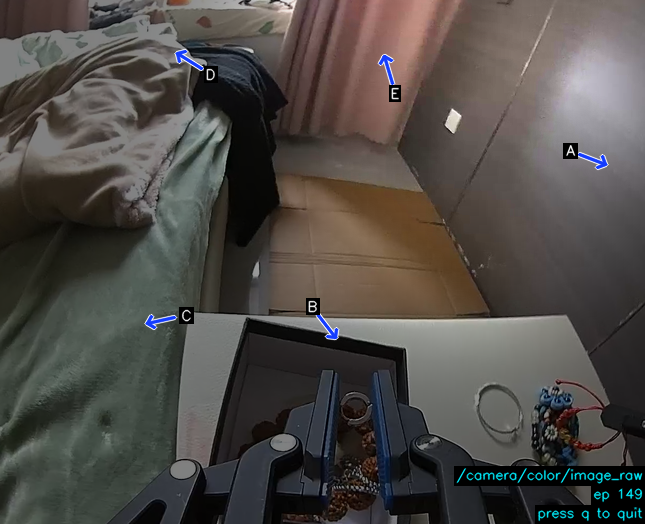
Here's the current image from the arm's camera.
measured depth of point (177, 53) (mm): 550
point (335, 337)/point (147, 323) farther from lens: point (147, 323)
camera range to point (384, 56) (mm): 1273
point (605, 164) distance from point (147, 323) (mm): 914
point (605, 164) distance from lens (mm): 539
